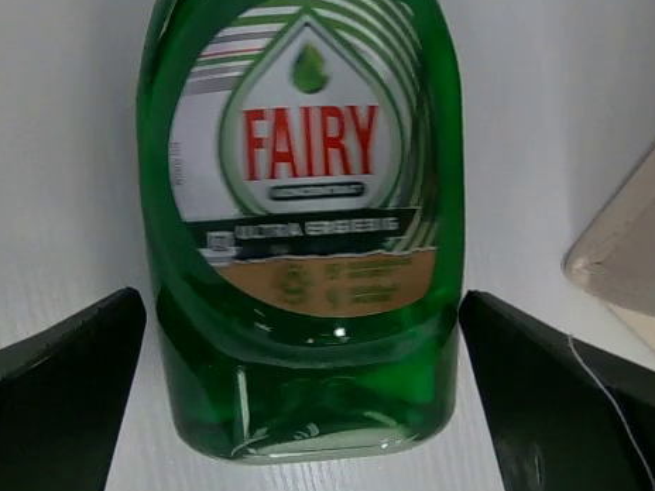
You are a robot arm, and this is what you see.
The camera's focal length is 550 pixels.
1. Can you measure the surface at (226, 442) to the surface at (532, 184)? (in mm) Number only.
144
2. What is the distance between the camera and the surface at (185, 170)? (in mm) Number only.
126
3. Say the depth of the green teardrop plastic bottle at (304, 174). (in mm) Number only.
127
